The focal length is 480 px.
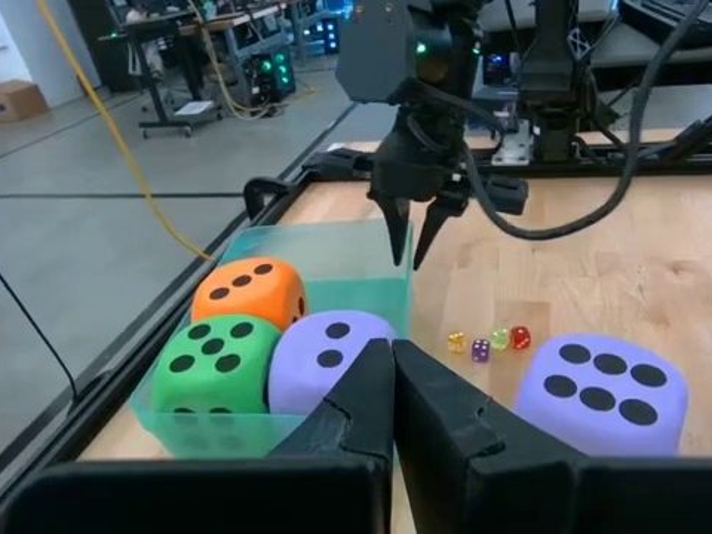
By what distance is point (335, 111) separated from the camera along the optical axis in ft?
14.071

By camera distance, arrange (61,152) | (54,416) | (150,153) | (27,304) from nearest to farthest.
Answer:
(54,416)
(27,304)
(150,153)
(61,152)

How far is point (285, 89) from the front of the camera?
4.814m

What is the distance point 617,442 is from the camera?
0.236 metres

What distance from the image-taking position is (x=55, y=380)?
1.787 m

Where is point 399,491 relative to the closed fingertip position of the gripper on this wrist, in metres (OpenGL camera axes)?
(0.021, -0.125, -0.199)

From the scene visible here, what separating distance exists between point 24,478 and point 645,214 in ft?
2.111

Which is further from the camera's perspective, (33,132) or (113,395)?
(33,132)

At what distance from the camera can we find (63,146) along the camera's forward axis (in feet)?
15.341

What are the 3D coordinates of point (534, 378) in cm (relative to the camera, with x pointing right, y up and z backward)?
(10.1, -6.3, -27.2)

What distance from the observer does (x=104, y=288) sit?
7.571 feet

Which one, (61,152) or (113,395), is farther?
(61,152)

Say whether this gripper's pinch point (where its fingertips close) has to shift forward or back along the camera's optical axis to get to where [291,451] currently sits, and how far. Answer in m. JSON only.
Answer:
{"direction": "back", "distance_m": 0.050}

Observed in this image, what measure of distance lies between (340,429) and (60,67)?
728.2 cm

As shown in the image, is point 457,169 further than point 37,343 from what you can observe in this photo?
No

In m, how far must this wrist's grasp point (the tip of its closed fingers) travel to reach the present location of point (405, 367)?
0.020

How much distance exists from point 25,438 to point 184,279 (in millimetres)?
927

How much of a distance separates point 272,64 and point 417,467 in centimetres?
503.7

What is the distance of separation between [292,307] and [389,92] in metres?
0.183

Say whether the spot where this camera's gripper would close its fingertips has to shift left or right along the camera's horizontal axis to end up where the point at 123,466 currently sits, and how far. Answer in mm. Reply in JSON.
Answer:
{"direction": "left", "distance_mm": 25}

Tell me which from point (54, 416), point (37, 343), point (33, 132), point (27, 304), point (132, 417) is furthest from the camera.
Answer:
point (33, 132)

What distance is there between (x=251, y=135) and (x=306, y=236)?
149.97 inches

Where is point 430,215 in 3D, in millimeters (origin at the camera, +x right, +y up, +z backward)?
(66, 45, -425)

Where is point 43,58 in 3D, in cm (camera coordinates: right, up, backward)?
(-374.7, 250.2, -564.8)

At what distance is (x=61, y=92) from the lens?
591.6 centimetres

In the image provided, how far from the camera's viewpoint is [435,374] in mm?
86

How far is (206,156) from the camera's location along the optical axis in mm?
3797
